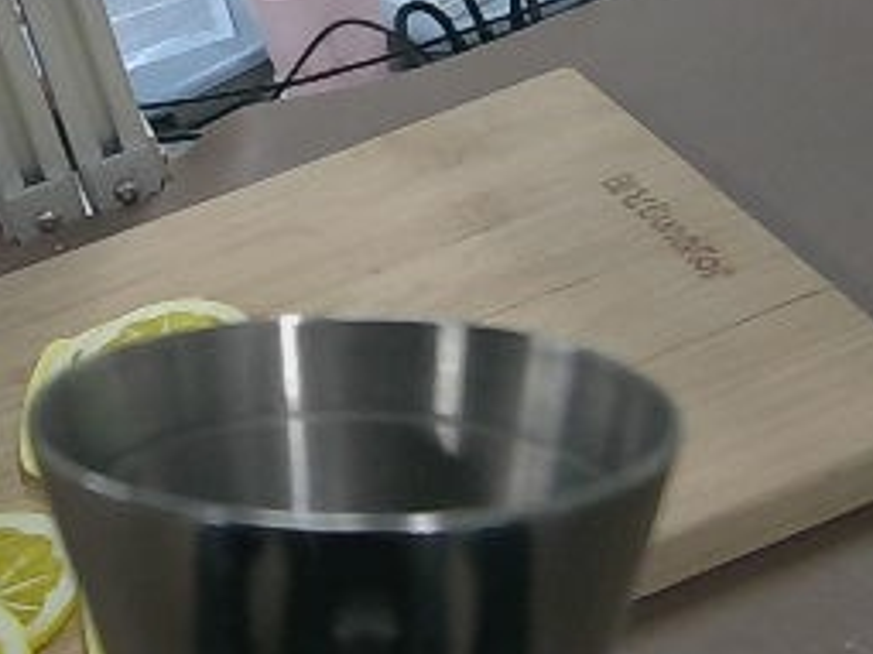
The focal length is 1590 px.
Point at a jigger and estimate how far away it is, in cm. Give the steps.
Pixel: (357, 539)
Edges: (97, 623), (617, 623)
Span in the image = 617 − 97 = 520 px
True span ≈ 3.7 cm
Distance from the camera = focal length × true span ÷ span in the image = 1590 × 3.7 ÷ 520 = 11.3 cm
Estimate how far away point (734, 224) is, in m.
0.50
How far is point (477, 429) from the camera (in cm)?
13.7
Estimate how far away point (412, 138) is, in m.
0.58
